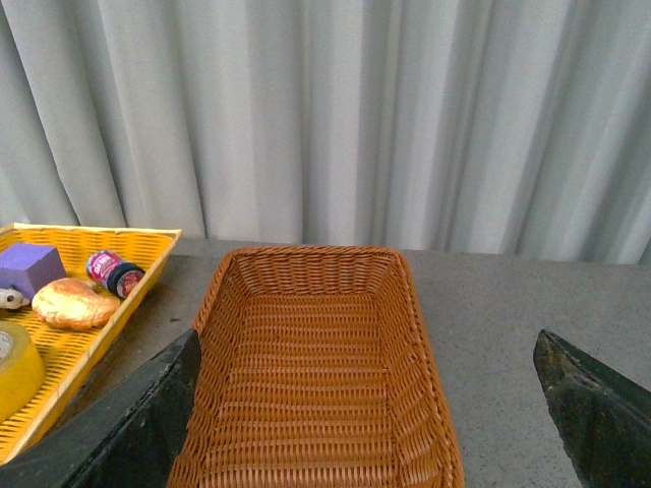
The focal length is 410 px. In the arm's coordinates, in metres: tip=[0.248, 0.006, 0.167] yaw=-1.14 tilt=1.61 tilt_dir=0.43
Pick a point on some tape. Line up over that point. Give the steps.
Tape: at (15, 369)
Going straight down, the gripper lands: below the image
Gap right in the image ~ -0.318 m
Gap up in the image ~ 0.218 m
Image right, in the arm's axes = (cos(yaw), sin(yaw)) = (cos(-1.14), sin(-1.14)) = (0.418, -0.909)
Image up, in the arm's axes = (-sin(yaw), cos(yaw)) = (0.909, 0.418)
Move = gap right * image right + gap up * image up = -0.318 * (0.418, -0.909) + 0.218 * (0.909, 0.418) = (0.065, 0.380) m
Target = tip + move = (0.248, 0.006) + (0.065, 0.380) = (0.313, 0.386) m
Length of the move = sqrt(0.065**2 + 0.380**2) = 0.386 m
Lined up already (within 0.02 m)? 0.386 >= 0.02, so no
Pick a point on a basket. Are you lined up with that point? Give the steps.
Basket: at (306, 377)
Going straight down, the gripper lands: below the image
Gap right in the image ~ -0.033 m
Gap up in the image ~ 0.241 m
Image right, in the arm's axes = (cos(yaw), sin(yaw)) = (cos(-1.14), sin(-1.14)) = (0.418, -0.909)
Image up, in the arm's axes = (-sin(yaw), cos(yaw)) = (0.909, 0.418)
Move = gap right * image right + gap up * image up = -0.033 * (0.418, -0.909) + 0.241 * (0.909, 0.418) = (0.205, 0.131) m
Target = tip + move = (0.248, 0.006) + (0.205, 0.131) = (0.453, 0.137) m
Length of the move = sqrt(0.205**2 + 0.131**2) = 0.243 m
Lined up (within 0.02 m)? 0.243 >= 0.02, so no
